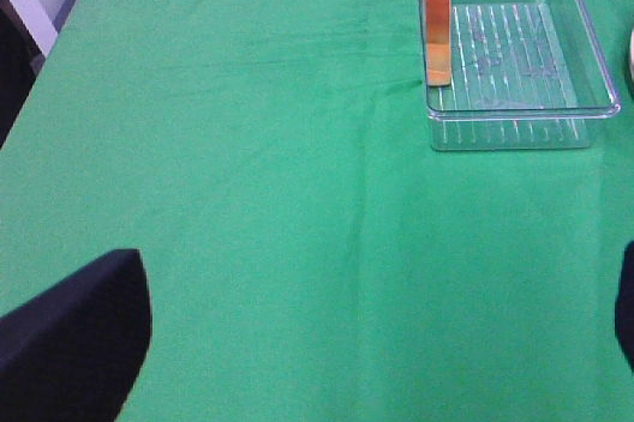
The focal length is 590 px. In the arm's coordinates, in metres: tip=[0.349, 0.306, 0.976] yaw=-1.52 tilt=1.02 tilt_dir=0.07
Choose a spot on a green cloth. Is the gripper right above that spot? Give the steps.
Green cloth: pixel (362, 285)
Spot straight below the gripper: below the image
Offset right in the image ≈ -0.013 m
Offset up in the image ≈ 0.104 m
Image right, in the arm's axes = (cos(yaw), sin(yaw)) = (cos(-1.52), sin(-1.52)) = (0.051, -0.999)
Image up, in the arm's axes = (-sin(yaw), cos(yaw)) = (0.999, 0.051)
Move = offset right * image right + offset up * image up = -0.013 * (0.051, -0.999) + 0.104 * (0.999, 0.051) = (0.103, 0.018) m
Goal = tip + move = (0.349, 0.306) + (0.103, 0.018) = (0.452, 0.324) m
Length of the move = sqrt(0.103^2 + 0.018^2) = 0.105 m
Lined up (within 0.02 m)? 0.105 >= 0.02, so no
